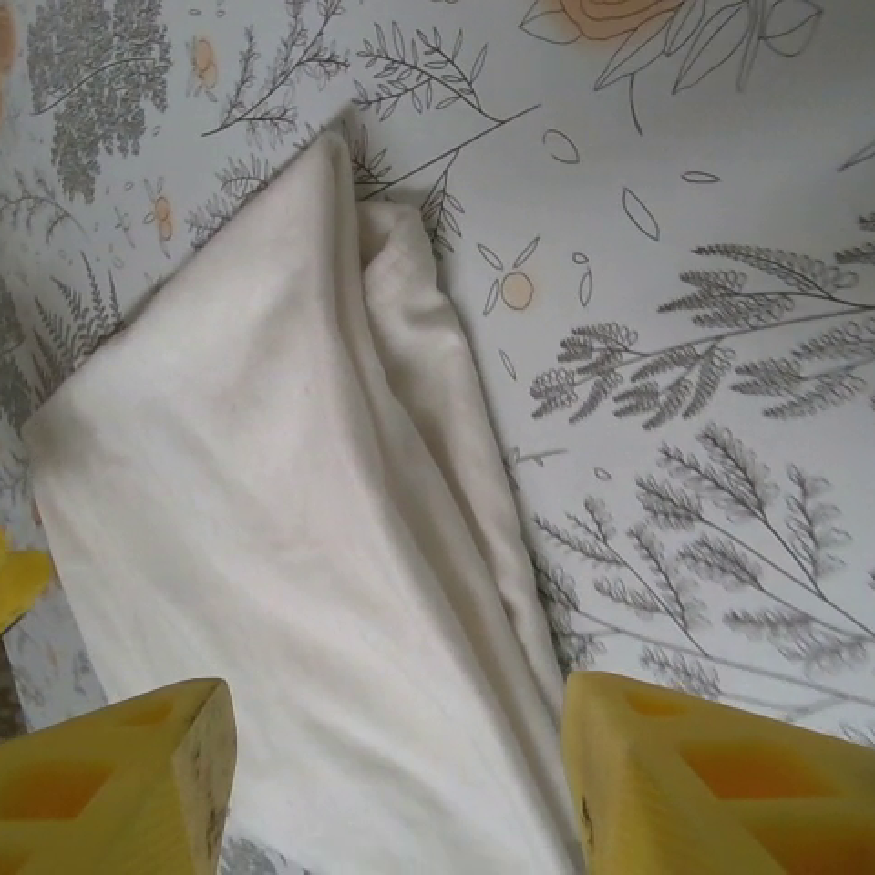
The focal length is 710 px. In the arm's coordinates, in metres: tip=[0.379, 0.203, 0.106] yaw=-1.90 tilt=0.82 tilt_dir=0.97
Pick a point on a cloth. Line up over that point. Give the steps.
Cloth: at (272, 491)
Where the gripper would land: (694, 526)
Offset right in the image ≈ -0.126 m
Offset up in the image ≈ -0.014 m, after correcting for the viewing angle (in raw pixels, the point is above the landing spot)
Image right, in the arm's axes = (cos(yaw), sin(yaw)) = (cos(-1.90), sin(-1.90)) = (-0.323, -0.946)
Image up, in the arm's axes = (-sin(yaw), cos(yaw)) = (0.946, -0.323)
Move = offset right × image right + offset up × image up = -0.126 × (-0.323, -0.946) + (-0.014) × (0.946, -0.323) = (0.027, 0.124) m
New position = tip + move = (0.379, 0.203) + (0.027, 0.124) = (0.406, 0.327) m
Length of the move = √(0.027² + 0.124²) = 0.127 m
Lined up already (within 0.02 m)? 0.127 ≥ 0.02, so no
